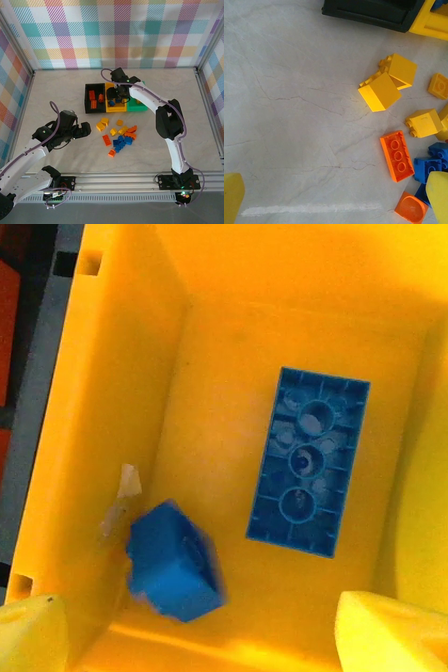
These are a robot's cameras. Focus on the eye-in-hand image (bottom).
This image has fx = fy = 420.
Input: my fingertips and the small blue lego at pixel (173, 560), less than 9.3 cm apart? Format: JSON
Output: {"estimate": true}
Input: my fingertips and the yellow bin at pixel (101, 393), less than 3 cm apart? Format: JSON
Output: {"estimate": false}
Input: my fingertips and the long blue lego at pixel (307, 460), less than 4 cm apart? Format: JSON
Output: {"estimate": false}
